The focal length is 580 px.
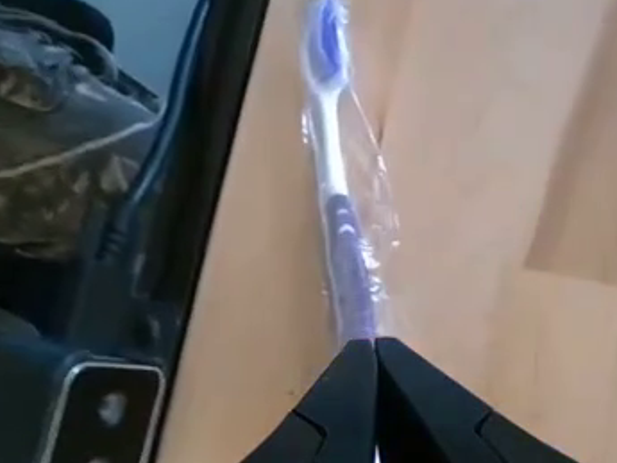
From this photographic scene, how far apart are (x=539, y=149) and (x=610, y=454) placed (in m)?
0.09

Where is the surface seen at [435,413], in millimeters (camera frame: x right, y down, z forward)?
(16, 23, 71)

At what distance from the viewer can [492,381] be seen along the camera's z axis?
0.16m

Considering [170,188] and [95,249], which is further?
[170,188]

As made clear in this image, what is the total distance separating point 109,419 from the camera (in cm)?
15.0

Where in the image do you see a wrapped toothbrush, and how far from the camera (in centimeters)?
(338, 188), 18.0 centimeters

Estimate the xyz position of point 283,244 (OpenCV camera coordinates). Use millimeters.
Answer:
(-8, 4, 187)

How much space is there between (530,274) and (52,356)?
13.0 centimetres

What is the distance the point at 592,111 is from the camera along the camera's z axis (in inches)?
6.80

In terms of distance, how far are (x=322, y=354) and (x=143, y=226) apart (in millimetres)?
70

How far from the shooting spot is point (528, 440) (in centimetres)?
6.4

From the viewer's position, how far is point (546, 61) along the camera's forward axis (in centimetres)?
18.0

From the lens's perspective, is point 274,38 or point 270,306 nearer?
point 270,306

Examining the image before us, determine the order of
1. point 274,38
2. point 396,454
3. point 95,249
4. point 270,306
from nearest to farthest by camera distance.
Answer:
point 396,454, point 95,249, point 270,306, point 274,38

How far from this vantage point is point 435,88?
0.19m

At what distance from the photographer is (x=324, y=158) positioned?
0.609 ft

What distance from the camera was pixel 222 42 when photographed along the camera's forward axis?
0.683 ft

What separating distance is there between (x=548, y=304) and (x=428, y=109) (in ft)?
0.23
